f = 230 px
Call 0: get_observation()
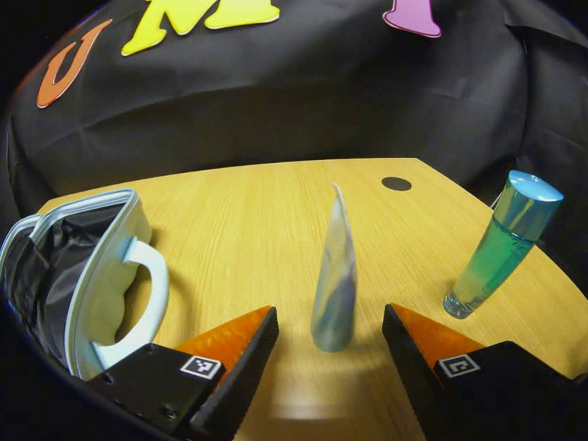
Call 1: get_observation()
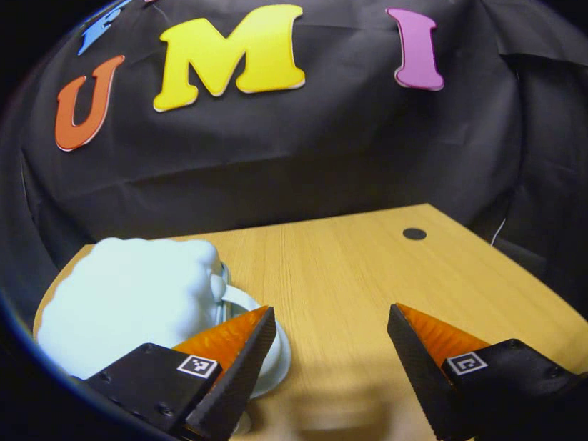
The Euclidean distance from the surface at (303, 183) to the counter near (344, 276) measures 270 mm.
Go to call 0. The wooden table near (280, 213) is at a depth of 300 mm.
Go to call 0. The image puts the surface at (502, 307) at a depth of 137 mm.
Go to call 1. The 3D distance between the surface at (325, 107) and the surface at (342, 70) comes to 108 mm.
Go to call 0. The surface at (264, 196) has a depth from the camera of 339 mm.
